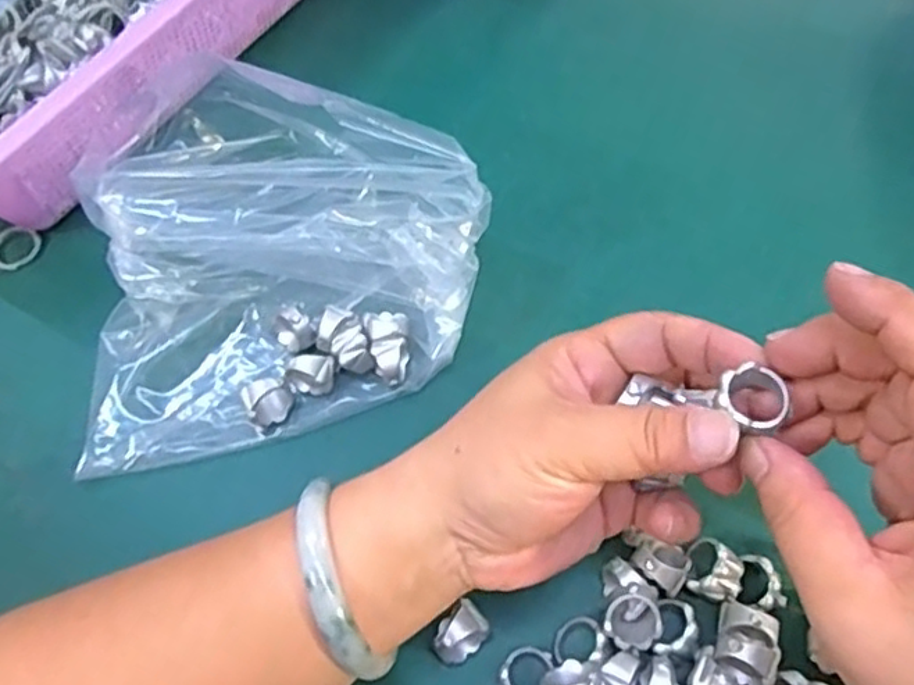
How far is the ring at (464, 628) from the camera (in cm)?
29.4
